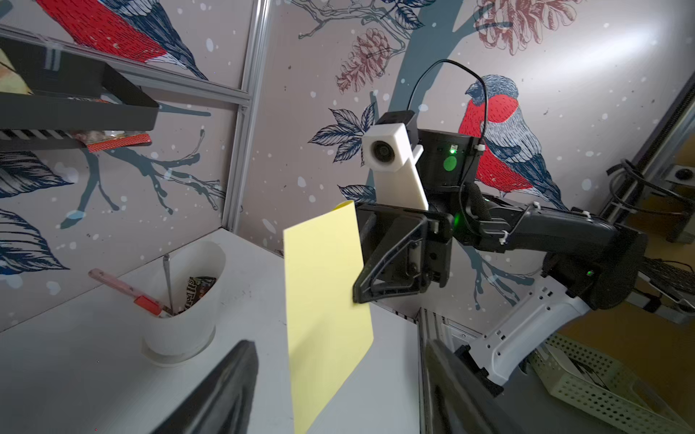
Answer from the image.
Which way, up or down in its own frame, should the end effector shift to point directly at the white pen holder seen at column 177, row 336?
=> down
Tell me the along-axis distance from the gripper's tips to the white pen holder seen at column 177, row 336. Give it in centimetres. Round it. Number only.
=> 21
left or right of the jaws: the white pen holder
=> left
